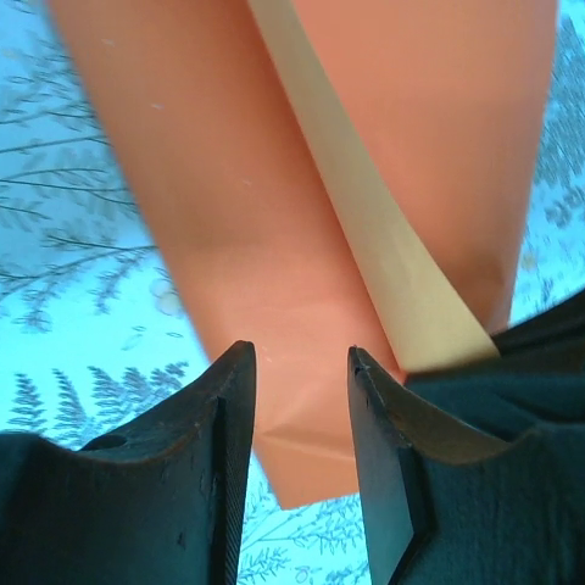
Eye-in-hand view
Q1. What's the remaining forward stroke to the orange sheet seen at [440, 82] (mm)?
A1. About 169 millimeters

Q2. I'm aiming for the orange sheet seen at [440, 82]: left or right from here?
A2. Right

